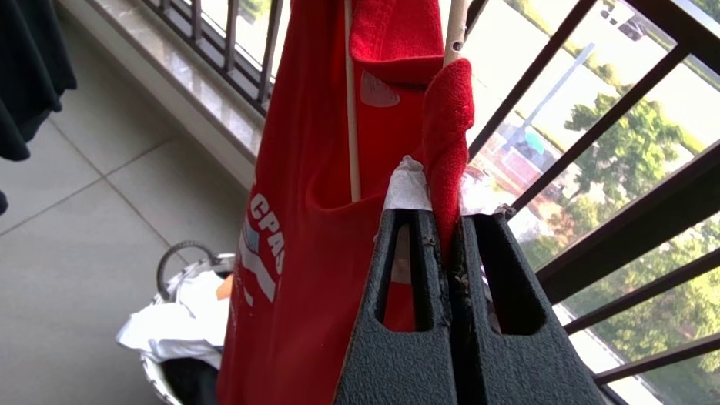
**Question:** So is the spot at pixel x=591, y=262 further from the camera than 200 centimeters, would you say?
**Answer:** no

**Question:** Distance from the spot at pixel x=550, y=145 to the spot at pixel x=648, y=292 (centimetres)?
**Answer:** about 26.6 centimeters

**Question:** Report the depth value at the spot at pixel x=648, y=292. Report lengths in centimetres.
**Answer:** about 71.6 centimeters

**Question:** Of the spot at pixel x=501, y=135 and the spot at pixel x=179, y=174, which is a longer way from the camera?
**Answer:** the spot at pixel x=179, y=174

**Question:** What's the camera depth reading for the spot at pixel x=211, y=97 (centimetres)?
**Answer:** about 131.6 centimeters

